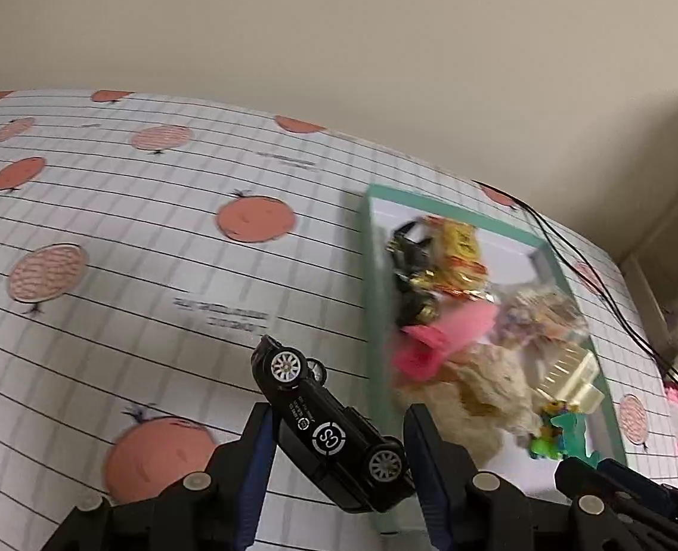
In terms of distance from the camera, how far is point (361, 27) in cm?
41.1

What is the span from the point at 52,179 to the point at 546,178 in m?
0.67

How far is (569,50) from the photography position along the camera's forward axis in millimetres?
369

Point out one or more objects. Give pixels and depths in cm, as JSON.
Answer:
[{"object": "black car", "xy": [333, 435], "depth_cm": 10.1}, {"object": "cloth", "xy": [101, 298], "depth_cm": 21.9}]

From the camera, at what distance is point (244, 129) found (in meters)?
0.41

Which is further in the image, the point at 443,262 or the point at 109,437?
the point at 443,262

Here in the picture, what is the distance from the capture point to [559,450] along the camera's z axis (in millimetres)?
210

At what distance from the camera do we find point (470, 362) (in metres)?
0.22

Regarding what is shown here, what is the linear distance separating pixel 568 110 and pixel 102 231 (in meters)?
0.60

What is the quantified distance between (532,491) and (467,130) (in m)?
0.47

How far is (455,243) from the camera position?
0.32 m

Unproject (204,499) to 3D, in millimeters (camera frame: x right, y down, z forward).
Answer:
(-30, 49, 66)

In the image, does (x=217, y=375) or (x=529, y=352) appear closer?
(x=217, y=375)

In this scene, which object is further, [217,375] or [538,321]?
[538,321]

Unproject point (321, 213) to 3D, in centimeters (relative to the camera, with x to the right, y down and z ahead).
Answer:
(-1.7, -5.8, 34.1)

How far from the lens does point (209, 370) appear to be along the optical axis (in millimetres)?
211

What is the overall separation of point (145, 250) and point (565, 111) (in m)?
0.57

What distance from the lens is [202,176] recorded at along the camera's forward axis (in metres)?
0.33
